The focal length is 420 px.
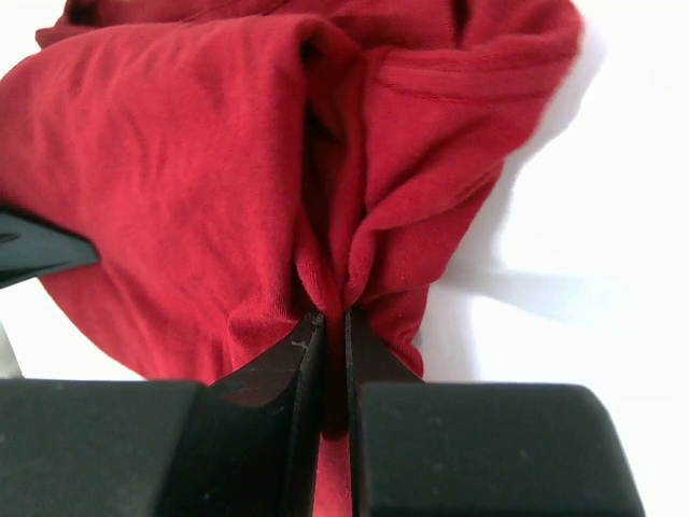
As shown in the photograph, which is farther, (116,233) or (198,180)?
(116,233)

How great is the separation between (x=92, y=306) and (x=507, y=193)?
8.89 inches

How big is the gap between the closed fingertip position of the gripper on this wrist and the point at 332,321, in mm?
16

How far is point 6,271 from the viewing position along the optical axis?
217mm

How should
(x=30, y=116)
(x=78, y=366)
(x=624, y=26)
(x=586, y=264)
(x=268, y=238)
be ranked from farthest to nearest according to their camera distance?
1. (x=78, y=366)
2. (x=30, y=116)
3. (x=268, y=238)
4. (x=586, y=264)
5. (x=624, y=26)

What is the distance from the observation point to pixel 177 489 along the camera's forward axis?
3.8 centimetres

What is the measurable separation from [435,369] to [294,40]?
0.132 m

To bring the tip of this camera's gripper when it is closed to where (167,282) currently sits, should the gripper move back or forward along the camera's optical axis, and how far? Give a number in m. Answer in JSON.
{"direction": "forward", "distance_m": 0.054}

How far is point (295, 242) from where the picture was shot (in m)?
0.146

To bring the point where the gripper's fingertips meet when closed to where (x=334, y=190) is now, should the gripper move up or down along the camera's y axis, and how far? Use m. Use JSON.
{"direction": "up", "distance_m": 0.044}

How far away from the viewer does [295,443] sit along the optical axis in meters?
0.081

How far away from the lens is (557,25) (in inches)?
4.30

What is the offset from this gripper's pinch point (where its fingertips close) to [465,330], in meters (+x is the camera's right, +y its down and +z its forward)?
(0.047, 0.006, 0.010)

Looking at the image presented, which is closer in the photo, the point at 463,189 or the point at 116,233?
the point at 463,189

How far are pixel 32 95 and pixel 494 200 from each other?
213 millimetres

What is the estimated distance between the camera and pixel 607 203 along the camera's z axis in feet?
0.386

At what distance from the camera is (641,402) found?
131 millimetres

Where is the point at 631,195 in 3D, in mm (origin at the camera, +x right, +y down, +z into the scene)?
(74, -18, 114)

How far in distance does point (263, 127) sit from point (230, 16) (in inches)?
2.49

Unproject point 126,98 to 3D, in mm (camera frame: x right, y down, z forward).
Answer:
(-94, -67, 170)

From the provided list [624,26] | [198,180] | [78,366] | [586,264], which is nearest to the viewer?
[624,26]

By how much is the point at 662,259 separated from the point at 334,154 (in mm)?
104

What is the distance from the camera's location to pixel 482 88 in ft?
0.388

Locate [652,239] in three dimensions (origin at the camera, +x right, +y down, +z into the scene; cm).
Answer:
(8.1, -0.6, 11.4)

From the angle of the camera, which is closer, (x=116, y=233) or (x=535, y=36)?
(x=535, y=36)

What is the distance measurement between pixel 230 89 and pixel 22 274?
163mm

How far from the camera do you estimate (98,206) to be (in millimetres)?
205
